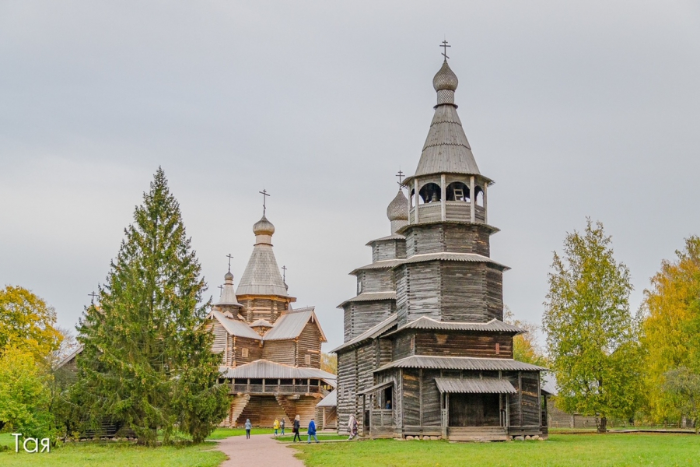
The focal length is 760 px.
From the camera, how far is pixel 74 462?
23.2 m

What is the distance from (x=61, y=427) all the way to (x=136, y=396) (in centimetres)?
398

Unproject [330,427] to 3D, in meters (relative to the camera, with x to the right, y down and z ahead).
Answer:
(-1.51, 14.76, 57.69)

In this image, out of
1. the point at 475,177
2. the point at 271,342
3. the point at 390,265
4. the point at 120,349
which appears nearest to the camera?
the point at 120,349

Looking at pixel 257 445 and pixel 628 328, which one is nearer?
pixel 257 445

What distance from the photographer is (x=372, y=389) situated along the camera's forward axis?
36750mm

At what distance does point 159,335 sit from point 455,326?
1341 centimetres

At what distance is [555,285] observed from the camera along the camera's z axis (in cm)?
4378

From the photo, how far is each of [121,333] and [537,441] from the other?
18.5 meters

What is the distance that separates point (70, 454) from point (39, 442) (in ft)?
15.0

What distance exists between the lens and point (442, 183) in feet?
124

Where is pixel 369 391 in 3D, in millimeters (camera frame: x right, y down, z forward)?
(973, 7762, 37188)

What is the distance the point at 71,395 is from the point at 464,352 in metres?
17.5

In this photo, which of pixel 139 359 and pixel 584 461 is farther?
pixel 139 359

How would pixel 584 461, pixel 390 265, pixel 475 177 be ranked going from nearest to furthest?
pixel 584 461
pixel 475 177
pixel 390 265

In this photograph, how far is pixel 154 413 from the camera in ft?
98.4

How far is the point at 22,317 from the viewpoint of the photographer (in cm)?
5106

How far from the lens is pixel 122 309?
30766mm

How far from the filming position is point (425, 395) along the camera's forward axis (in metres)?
34.8

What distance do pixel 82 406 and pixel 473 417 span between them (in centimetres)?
1776

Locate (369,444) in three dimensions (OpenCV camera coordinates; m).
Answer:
(0.81, 8.63, 31.09)

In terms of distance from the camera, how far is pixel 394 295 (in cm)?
4881
